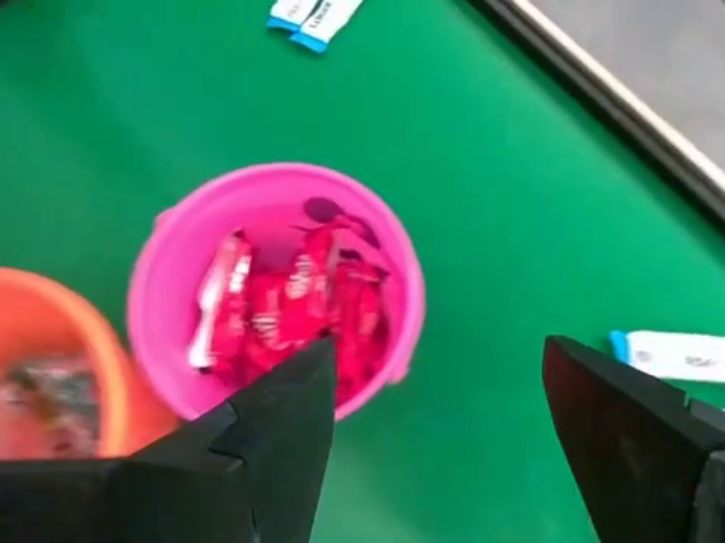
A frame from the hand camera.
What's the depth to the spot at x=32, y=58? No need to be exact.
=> 0.48 metres.
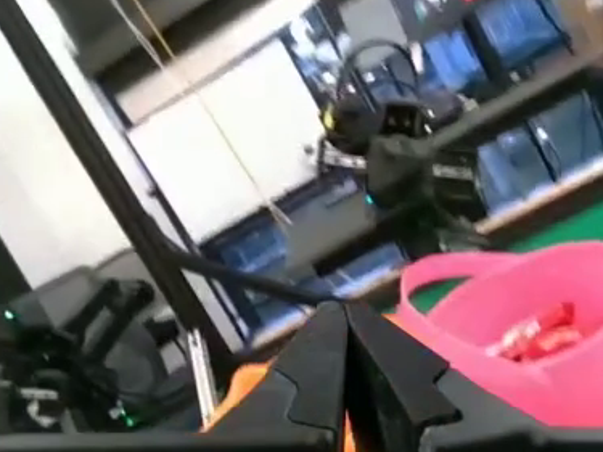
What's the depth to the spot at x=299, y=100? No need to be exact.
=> 3.57 metres.
